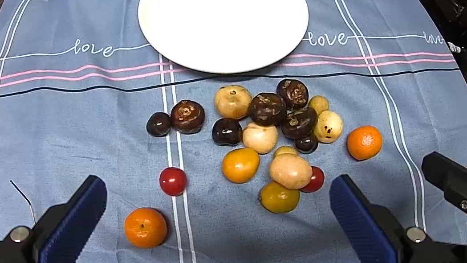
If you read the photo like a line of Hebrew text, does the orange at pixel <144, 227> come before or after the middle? after
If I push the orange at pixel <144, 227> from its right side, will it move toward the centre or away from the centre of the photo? away from the centre
